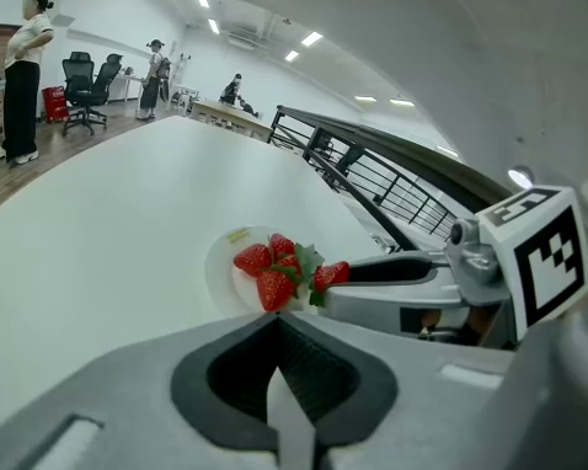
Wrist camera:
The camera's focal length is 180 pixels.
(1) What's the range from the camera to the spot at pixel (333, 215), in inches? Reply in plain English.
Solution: From the viewpoint of this photo, the spot at pixel (333, 215) is 16.5 in away.
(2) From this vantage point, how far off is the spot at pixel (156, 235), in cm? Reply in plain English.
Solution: The z-distance from the camera to the spot at pixel (156, 235) is 17.0 cm.
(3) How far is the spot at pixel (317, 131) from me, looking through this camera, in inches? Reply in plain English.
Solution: From the lens, the spot at pixel (317, 131) is about 39.8 in away.
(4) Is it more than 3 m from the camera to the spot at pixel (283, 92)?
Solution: Yes
